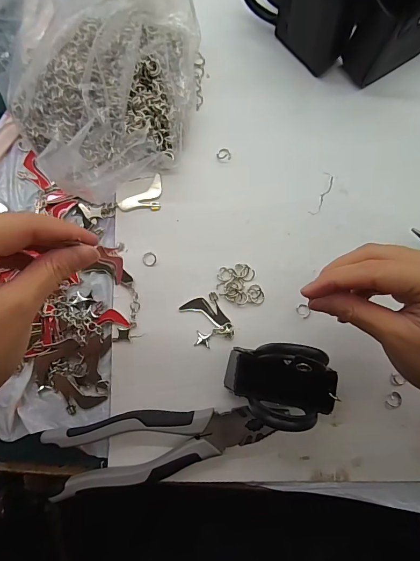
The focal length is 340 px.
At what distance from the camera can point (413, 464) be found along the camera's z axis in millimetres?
272

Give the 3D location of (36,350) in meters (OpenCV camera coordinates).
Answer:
(-0.146, 0.060, 0.288)

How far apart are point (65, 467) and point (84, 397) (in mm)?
61

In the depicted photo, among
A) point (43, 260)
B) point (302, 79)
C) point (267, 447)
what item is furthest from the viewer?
point (302, 79)

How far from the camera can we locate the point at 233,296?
30.1cm

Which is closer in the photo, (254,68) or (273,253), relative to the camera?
(273,253)

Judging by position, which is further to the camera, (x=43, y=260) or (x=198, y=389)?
(x=198, y=389)

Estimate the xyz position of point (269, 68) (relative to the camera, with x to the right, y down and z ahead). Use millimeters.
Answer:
(56, -199, 349)

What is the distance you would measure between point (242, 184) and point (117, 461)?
0.266 metres

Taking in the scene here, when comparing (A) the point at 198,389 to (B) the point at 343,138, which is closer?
(A) the point at 198,389

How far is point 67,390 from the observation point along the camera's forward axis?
0.942ft

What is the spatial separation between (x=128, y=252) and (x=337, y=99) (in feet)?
0.794

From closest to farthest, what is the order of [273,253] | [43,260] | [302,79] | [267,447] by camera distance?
[43,260], [267,447], [273,253], [302,79]

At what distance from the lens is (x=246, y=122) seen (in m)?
0.336

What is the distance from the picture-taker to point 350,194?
1.046 feet

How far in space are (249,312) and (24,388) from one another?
0.203 meters

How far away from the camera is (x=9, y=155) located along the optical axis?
33.2cm

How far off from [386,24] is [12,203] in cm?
34.5

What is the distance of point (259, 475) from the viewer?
0.887ft

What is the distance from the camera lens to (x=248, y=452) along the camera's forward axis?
27.3cm

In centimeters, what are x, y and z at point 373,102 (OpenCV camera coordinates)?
(15.3, -16.5, 34.1)

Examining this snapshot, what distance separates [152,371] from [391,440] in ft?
0.690

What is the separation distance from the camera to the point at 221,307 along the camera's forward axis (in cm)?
30.1
